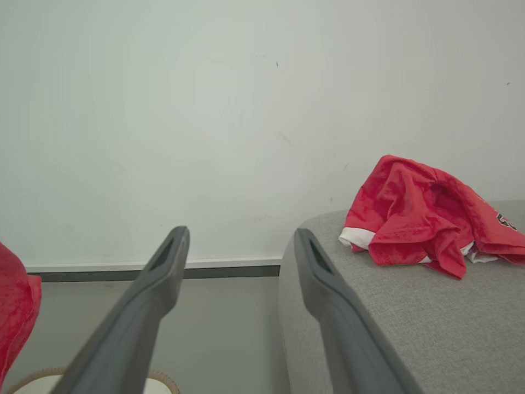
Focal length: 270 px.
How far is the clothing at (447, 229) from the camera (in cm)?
32.4
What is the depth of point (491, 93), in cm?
60.1
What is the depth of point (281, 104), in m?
0.63
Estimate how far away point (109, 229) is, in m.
0.79
